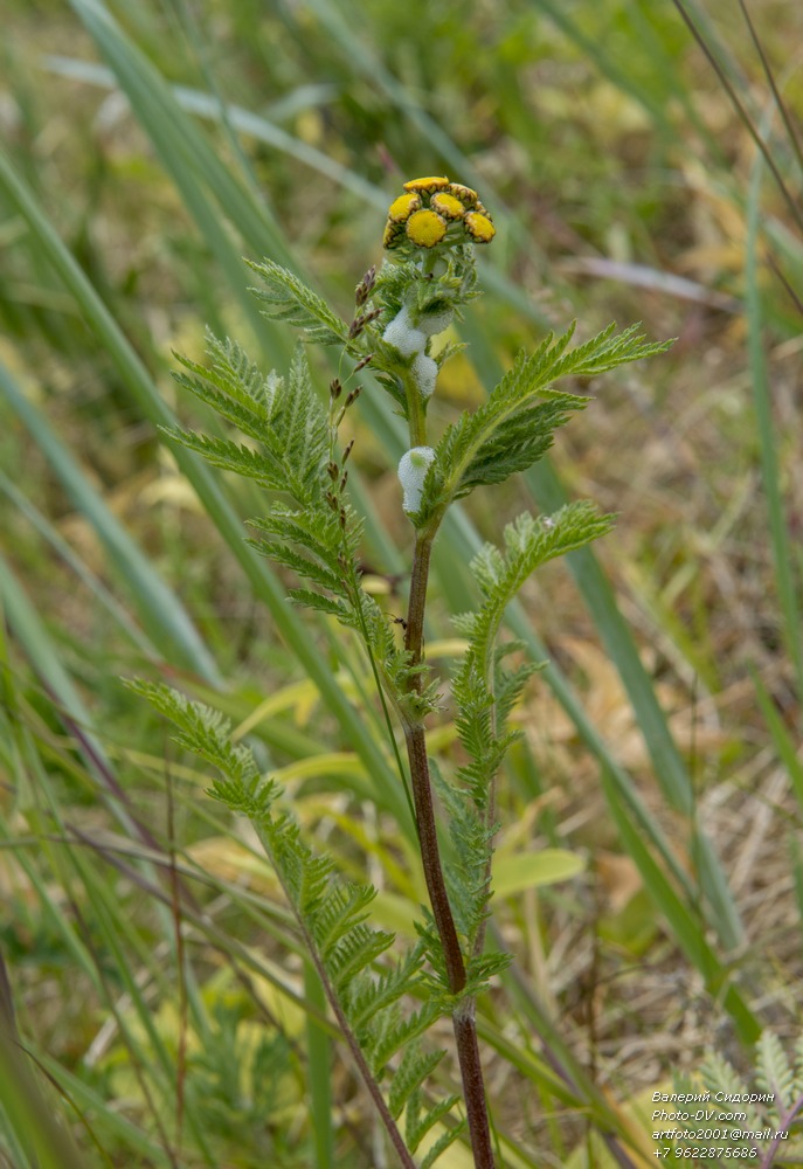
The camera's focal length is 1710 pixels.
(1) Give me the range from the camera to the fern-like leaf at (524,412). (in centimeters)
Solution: about 44.7 cm
